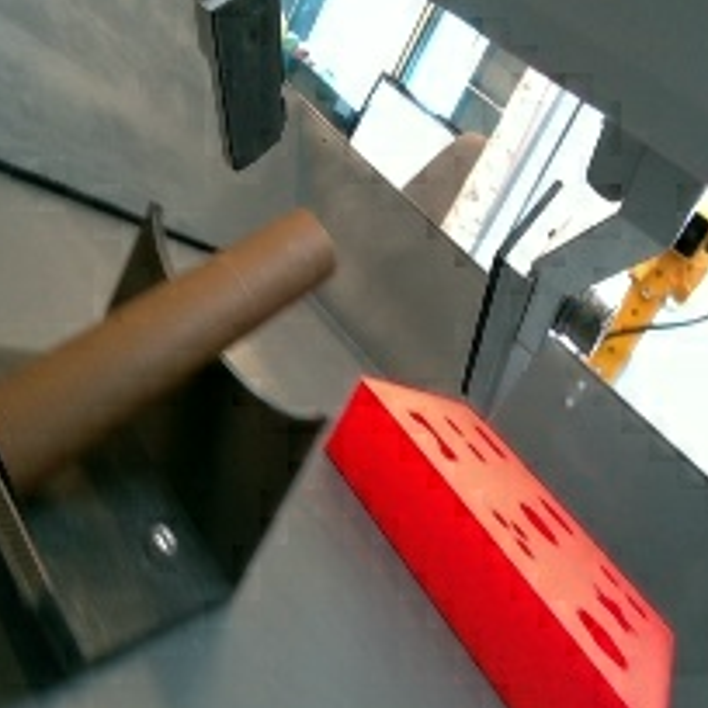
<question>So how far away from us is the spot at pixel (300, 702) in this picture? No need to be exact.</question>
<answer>0.21 metres.</answer>
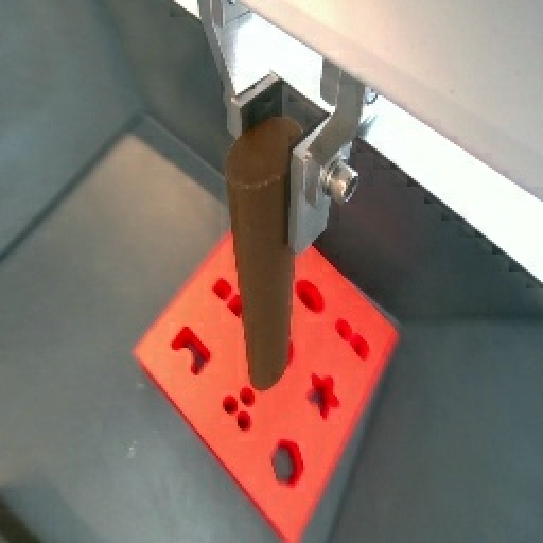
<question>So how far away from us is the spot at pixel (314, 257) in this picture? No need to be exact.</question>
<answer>0.45 metres.</answer>
